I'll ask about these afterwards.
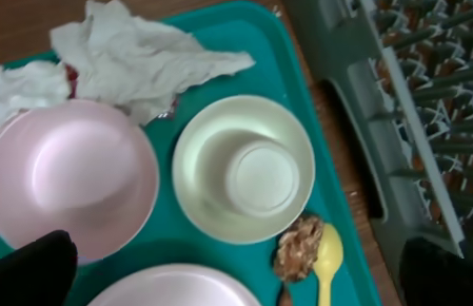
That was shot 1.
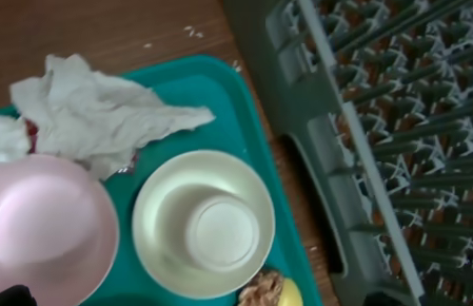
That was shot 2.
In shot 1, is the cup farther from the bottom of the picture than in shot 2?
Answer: Yes.
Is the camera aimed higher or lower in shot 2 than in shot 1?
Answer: Higher.
